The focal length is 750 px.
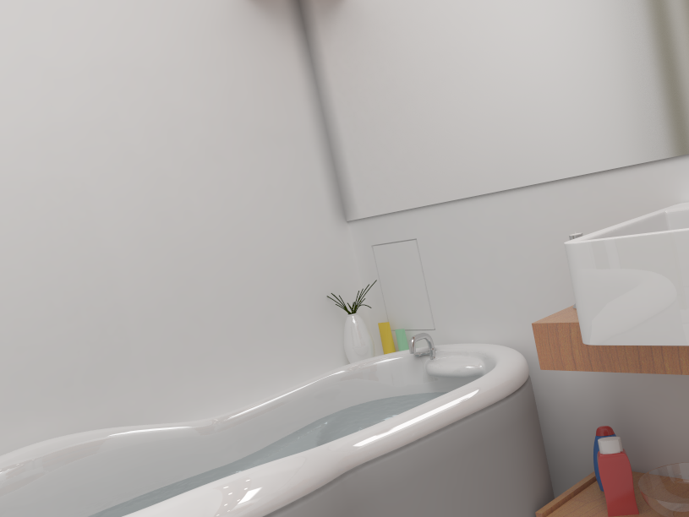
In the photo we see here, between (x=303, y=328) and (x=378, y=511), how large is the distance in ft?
3.57

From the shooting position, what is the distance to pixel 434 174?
252 cm

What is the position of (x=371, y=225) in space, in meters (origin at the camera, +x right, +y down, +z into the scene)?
(0.10, -0.12, 2.81)

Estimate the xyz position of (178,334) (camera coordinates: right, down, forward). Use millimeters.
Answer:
(-537, 248, 2409)

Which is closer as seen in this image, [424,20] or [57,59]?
[57,59]

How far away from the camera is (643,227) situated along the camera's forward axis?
5.74ft

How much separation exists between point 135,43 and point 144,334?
3.05 ft

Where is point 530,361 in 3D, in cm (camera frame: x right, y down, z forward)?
(59, 33, 239)

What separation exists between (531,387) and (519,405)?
0.14 metres

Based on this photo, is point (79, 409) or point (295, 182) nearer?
point (79, 409)

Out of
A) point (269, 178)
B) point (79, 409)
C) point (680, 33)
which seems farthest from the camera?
point (269, 178)

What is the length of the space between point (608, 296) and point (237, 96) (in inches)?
62.0

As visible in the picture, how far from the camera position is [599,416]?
223 centimetres

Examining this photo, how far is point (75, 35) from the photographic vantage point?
228 cm

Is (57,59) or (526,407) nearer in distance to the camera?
(526,407)

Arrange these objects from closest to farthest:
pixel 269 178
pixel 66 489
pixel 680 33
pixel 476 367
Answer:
1. pixel 680 33
2. pixel 66 489
3. pixel 476 367
4. pixel 269 178

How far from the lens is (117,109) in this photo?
92.4 inches

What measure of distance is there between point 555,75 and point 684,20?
366 millimetres

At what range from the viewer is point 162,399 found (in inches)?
92.7

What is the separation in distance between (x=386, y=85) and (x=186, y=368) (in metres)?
1.17

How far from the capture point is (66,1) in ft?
7.46

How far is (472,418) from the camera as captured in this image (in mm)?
1925

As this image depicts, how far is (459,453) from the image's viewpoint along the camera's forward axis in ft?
6.19
